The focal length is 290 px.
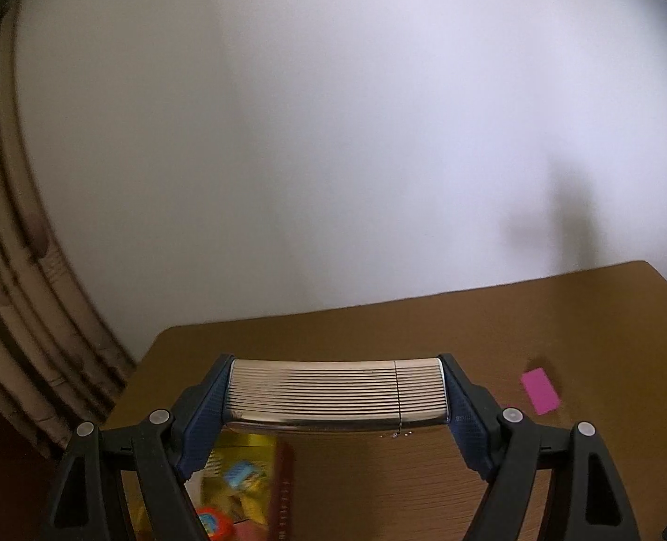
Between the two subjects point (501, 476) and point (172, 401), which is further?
point (172, 401)

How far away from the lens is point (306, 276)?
1.742ft

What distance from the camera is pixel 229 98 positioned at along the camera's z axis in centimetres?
37.6

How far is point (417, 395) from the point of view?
93mm

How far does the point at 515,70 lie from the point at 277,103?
38.0 cm

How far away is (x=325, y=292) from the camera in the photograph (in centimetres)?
54.5

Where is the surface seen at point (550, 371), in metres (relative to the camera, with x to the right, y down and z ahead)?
(0.295, 0.135, 0.293)

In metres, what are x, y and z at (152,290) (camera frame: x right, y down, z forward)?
(-0.431, 0.043, 0.590)

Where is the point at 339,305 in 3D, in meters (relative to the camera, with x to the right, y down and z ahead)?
(0.012, 0.069, 0.556)

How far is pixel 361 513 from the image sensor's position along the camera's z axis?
0.724 ft

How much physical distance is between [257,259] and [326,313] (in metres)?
0.163

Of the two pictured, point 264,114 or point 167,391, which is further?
point 167,391

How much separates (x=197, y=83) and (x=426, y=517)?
0.657 meters

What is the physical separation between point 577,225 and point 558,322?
0.217 meters

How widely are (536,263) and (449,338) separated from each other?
256 mm

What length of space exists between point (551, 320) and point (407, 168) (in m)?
0.339

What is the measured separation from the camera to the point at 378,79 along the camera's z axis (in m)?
0.349

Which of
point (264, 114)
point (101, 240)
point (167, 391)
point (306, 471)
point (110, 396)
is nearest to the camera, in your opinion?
point (306, 471)

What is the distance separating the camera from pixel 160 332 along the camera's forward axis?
2.174ft

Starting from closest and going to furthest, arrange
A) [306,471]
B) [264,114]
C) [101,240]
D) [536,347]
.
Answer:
[306,471], [536,347], [264,114], [101,240]

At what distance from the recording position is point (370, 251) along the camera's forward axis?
1.617ft

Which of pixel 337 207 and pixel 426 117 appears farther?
pixel 337 207

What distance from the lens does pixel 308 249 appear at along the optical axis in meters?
0.503
